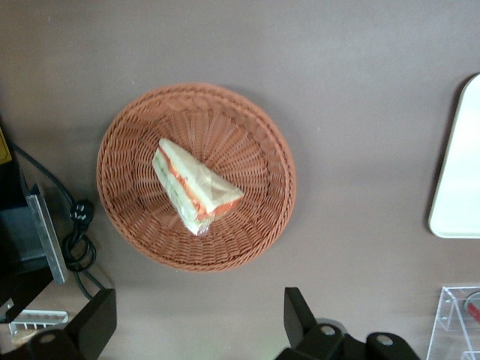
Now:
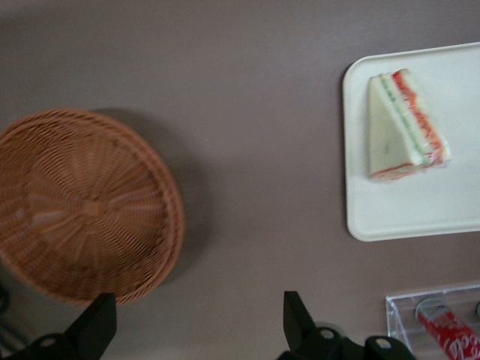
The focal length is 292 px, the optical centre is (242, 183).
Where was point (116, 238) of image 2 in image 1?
hidden
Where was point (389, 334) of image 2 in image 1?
[438, 318]
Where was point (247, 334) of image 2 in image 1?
[313, 305]
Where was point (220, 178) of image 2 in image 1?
[324, 166]
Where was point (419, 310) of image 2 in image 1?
[470, 302]
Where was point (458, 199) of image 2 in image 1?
out of view
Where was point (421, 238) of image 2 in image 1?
out of view
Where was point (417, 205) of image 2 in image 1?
out of view
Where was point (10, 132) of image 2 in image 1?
[147, 100]
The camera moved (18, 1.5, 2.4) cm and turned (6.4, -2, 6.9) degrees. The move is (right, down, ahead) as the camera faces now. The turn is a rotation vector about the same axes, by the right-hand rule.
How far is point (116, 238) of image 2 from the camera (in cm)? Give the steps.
Same point in image 1: hidden, so can't triangulate
Estimated depth ≈ 46.1 cm
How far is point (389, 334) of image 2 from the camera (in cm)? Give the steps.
Same point in image 1: (438, 318)
Lens distortion: small
With the camera's turn undone = (438, 318) rotated by (-6.4, 2, -6.9) degrees = (483, 336)
Parallax in x = 483 − 389 = 94 px
Pixels from centre = 483 − 242 = 241 px
Depth = (focal length × move right − pixels from centre × move ahead) ÷ parallax = (292 × 18 − 241 × 2.4) ÷ 94 = (5256 − 578.4) ÷ 94 = 4677.6 ÷ 94 = 49.8 cm
